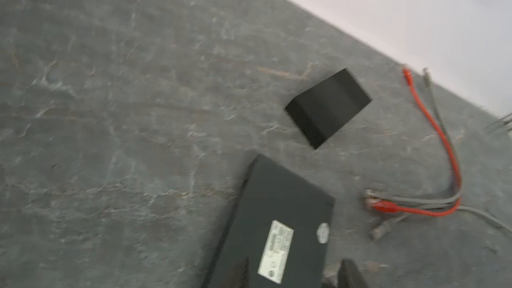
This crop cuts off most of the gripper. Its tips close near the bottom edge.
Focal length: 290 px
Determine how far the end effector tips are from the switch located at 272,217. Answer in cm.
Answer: 19
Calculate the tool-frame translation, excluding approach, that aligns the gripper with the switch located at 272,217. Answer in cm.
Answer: 1 to the left, then 12 down
